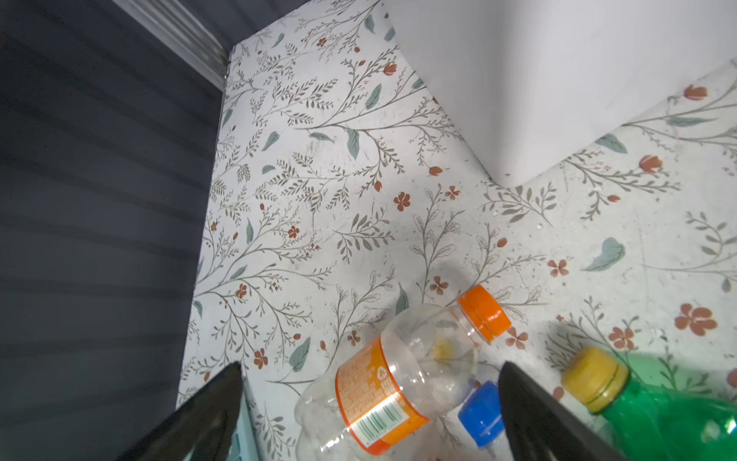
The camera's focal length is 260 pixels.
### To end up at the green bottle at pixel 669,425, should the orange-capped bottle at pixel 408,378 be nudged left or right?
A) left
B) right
B

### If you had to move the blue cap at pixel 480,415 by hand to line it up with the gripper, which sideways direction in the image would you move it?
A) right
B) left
B

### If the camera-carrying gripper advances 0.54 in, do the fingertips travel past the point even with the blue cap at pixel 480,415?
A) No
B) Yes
A

